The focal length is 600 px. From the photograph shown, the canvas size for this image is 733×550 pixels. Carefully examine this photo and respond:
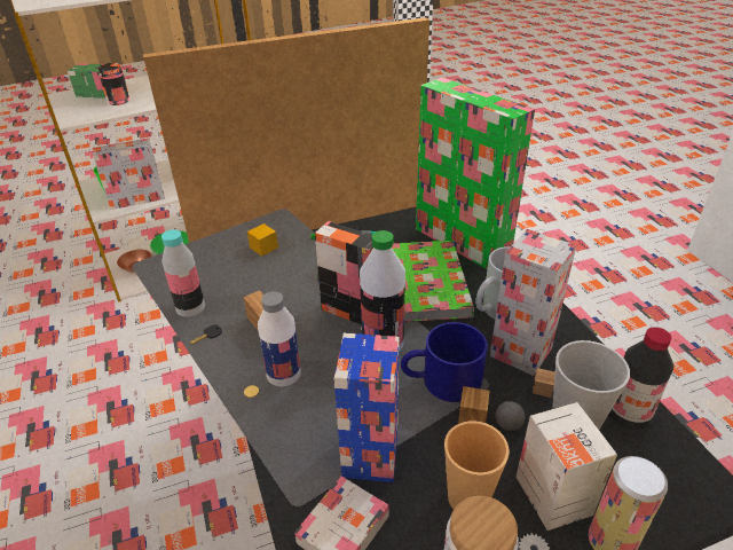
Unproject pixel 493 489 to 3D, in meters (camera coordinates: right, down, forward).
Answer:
(0.147, 0.250, 0.698)

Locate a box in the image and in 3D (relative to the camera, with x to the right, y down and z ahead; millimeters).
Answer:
(530,299), at (228, 34, 833)

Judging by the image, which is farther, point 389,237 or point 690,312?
point 690,312

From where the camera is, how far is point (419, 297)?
1021 mm

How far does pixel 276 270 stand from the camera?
112.2 centimetres

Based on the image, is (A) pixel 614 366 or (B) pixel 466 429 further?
(A) pixel 614 366

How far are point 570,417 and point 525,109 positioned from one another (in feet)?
1.633

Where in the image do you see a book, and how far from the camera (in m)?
(433,282), 1.051 m

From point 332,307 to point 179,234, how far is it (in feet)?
0.902

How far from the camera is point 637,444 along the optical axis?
0.808 meters

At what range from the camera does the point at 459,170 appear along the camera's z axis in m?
1.057

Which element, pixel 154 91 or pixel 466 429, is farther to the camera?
pixel 154 91

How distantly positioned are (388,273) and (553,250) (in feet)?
0.748

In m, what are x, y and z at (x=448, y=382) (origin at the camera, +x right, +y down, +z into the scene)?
(0.115, 0.151, 0.845)

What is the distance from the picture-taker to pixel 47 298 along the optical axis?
2.026 meters

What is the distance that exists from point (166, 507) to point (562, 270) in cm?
109.9

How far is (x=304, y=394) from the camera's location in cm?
88.5

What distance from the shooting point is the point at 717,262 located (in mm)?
2054

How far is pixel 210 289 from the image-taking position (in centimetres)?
108.3
